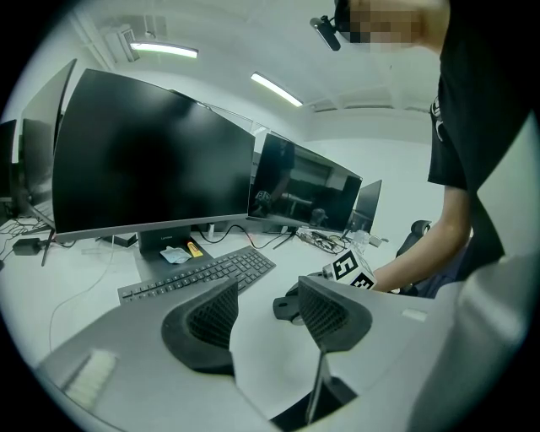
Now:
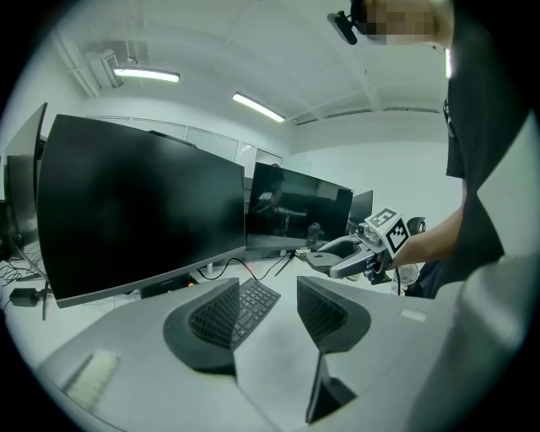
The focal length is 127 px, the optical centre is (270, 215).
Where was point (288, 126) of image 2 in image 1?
[306, 112]
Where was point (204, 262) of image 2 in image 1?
[206, 220]
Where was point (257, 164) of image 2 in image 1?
[268, 137]
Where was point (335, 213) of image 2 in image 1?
[340, 201]
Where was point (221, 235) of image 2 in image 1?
[225, 197]
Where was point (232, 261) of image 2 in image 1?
[233, 228]
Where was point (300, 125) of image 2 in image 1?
[318, 112]
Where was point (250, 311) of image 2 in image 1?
[243, 273]
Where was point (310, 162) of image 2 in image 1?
[324, 151]
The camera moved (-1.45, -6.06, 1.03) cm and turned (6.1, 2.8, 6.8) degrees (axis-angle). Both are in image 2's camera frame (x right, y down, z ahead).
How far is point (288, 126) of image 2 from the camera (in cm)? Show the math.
Same point in image 1: (306, 112)
Lens distortion: too large to triangulate
Depth ≈ 348.6 cm
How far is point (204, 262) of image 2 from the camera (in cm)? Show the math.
Same point in image 1: (206, 220)
Lens distortion: too large to triangulate
Depth ≈ 32.1 cm
